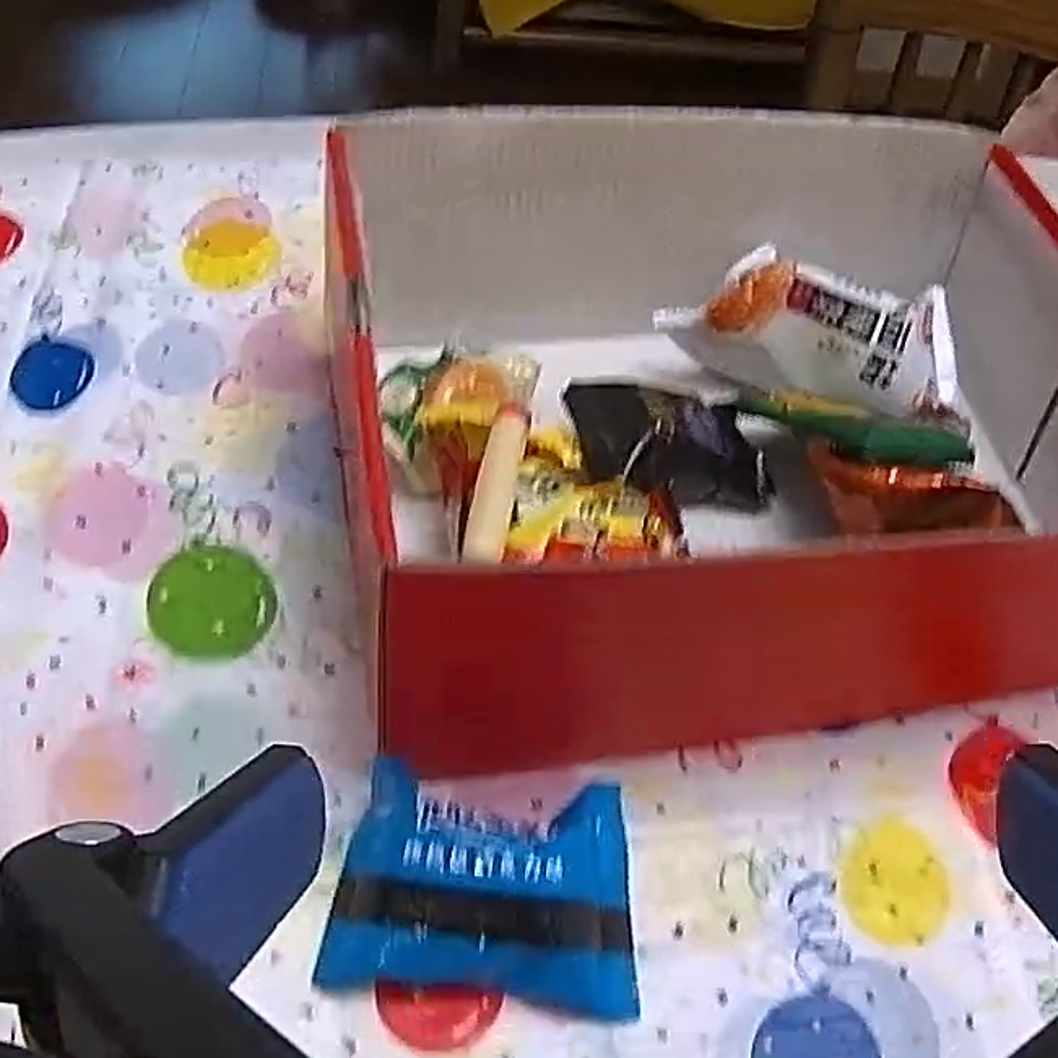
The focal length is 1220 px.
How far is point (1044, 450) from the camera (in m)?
0.481
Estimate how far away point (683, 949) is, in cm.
33.6
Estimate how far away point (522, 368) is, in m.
0.458
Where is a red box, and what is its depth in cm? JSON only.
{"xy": [805, 637], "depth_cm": 34.3}
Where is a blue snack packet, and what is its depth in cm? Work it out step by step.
Location: (483, 893)
Edge pixels: (341, 872), (629, 906)
Apparent span = √((629 - 341)² + (906 - 872)²) = 290 px
Physical span ≈ 8.0 cm
Depth = focal length · physical span / apparent span = 1220 · 8.0 / 290 = 33.7 cm
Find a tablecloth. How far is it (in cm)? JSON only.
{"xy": [57, 429], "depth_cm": 43.0}
